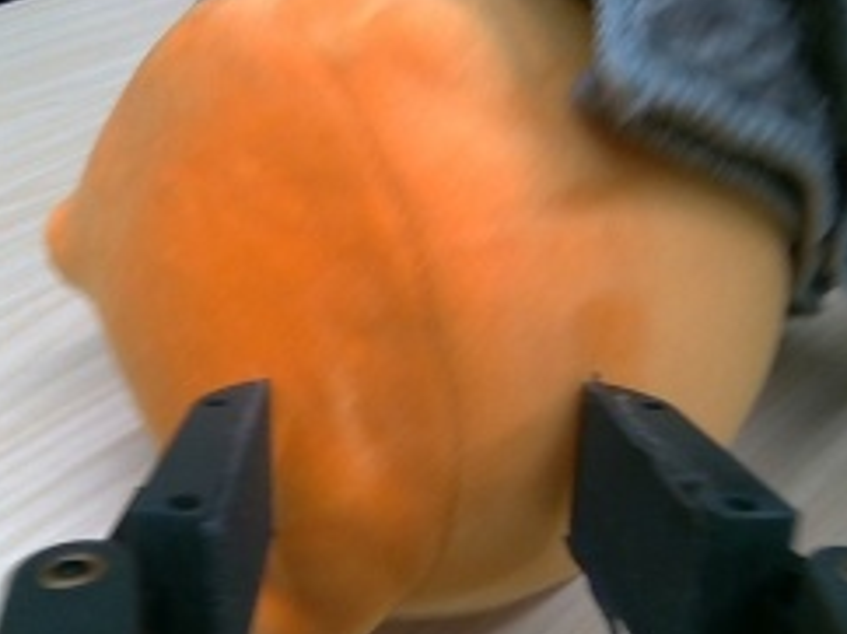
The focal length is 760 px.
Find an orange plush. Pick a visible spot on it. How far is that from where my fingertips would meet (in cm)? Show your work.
Where the fingertips would meet: pixel (425, 457), depth: about 11.4 cm
Orange plush: pixel (358, 225), depth: about 11.6 cm
Ahead = object depth - fingertip depth = 11.6 - 11.4 = 0.2 cm
Right of the fingertips: about -1.0 cm
Down from the fingertips: about -3.5 cm
Total distance = sqrt(ahead^2 + right^2 + down^2) = sqrt(0.2^2 + (-1.0)^2 + (-3.5)^2) = 3.6 cm
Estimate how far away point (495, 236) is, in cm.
11.5
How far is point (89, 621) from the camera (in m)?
0.06
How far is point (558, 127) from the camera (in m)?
0.12
